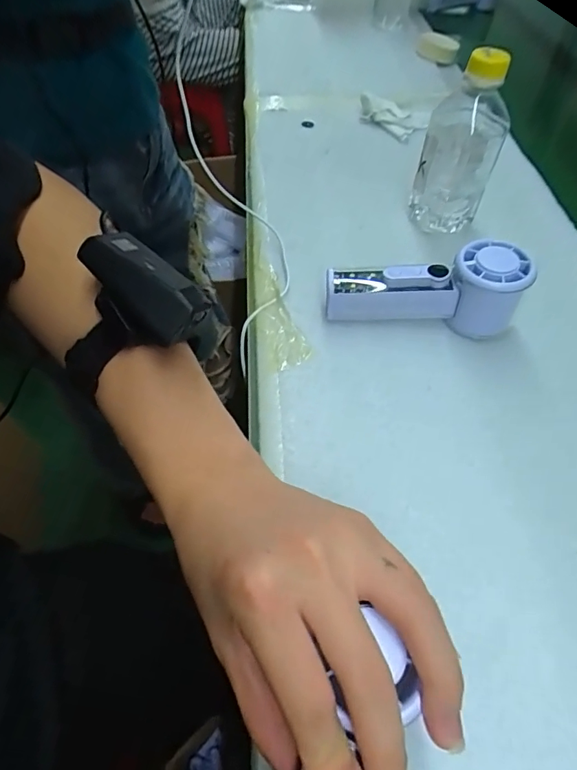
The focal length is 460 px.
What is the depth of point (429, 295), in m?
0.339
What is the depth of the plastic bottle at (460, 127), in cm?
40.8
